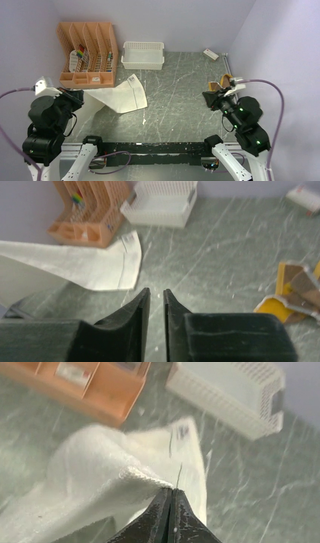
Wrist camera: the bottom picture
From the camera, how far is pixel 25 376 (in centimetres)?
50.8

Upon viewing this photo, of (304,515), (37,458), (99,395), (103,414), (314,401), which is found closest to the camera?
(37,458)

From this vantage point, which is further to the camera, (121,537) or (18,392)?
(18,392)

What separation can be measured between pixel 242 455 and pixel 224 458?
0.058 meters

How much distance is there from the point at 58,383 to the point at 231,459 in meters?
0.402

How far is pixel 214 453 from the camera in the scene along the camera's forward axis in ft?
2.213

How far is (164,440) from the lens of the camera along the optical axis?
61.6 centimetres

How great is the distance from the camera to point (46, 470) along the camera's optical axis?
49.2 centimetres

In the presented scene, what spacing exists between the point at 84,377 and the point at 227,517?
39.4cm

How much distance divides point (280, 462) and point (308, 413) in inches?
8.75

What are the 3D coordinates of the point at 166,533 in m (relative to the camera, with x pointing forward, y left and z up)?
(0.091, -0.002, -0.025)

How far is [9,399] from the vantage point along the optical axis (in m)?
0.512

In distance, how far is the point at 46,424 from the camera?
52.5 cm

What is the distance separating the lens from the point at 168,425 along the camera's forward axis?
640 millimetres

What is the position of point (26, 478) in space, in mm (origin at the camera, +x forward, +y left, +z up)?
(478, 205, -41)

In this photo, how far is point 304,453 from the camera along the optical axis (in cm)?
83.6

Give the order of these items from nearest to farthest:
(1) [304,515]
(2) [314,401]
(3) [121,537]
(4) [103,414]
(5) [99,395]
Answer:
1. (3) [121,537]
2. (4) [103,414]
3. (5) [99,395]
4. (1) [304,515]
5. (2) [314,401]

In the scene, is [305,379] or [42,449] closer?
[42,449]

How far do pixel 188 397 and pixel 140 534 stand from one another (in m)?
0.614

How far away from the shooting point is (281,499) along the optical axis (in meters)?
0.721

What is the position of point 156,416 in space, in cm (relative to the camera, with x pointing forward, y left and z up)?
(63.8, 0.6, 7.6)

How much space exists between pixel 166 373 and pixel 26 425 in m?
0.331

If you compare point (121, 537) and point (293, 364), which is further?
point (293, 364)
